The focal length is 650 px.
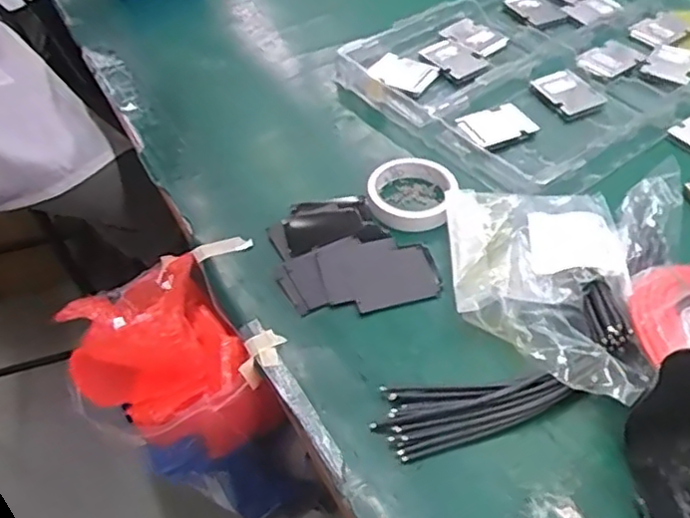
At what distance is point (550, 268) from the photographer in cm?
56.5

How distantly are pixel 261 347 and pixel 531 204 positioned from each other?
0.30 metres

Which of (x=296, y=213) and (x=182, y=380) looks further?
(x=296, y=213)

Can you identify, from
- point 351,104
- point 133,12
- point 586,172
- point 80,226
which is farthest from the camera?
point 80,226

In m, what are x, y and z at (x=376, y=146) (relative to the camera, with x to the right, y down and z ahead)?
(0.036, -0.130, 0.754)

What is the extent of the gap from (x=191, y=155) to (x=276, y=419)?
310 millimetres

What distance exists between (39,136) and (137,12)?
278 millimetres

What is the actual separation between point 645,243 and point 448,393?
0.805 ft

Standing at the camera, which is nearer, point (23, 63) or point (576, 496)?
point (576, 496)

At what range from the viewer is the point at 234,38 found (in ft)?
3.03

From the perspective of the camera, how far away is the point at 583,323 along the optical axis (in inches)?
21.52

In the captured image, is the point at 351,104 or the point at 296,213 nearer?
the point at 296,213

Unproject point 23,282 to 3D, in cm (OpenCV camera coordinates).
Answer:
(-71.9, 5.2, 145.4)

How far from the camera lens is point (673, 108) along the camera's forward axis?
0.75 meters

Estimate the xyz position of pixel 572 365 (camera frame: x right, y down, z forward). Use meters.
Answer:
(0.182, 0.085, 0.520)

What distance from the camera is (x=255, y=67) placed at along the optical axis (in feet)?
2.86

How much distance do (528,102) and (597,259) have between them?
0.30 metres

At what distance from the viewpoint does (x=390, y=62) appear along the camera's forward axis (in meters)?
0.85

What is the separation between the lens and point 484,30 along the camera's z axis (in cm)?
90.3

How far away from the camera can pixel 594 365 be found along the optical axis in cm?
51.3

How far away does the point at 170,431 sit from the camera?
1.864 feet

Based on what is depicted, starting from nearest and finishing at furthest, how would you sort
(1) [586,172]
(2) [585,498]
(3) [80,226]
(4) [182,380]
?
(2) [585,498], (4) [182,380], (1) [586,172], (3) [80,226]

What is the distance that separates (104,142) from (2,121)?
12.6 centimetres
